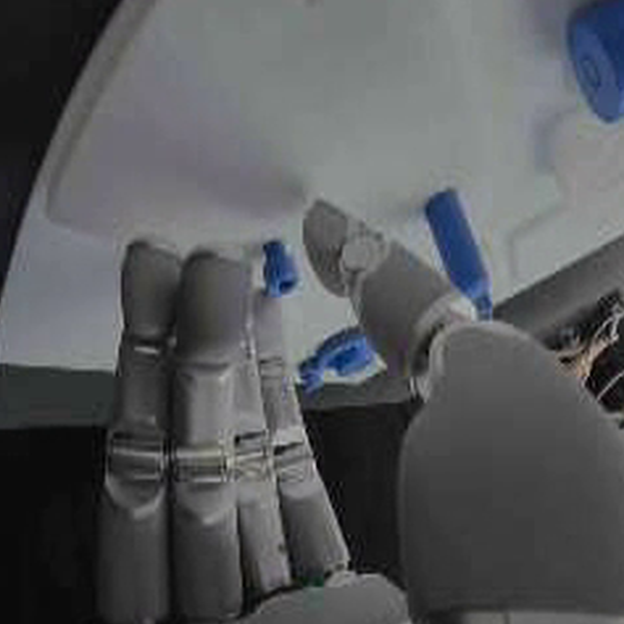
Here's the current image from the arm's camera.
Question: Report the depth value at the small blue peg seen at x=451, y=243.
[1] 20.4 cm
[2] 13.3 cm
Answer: 2

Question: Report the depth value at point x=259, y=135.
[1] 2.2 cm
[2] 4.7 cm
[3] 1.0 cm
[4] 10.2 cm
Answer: 4

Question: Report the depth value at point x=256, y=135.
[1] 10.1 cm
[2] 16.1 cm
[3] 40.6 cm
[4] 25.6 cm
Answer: 1

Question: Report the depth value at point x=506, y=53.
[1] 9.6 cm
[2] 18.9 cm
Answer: 1

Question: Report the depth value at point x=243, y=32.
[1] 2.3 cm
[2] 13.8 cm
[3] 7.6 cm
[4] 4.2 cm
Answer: 3

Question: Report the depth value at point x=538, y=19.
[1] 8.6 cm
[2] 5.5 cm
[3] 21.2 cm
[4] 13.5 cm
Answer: 1

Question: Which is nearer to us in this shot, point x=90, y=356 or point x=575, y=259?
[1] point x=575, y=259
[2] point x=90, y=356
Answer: 2

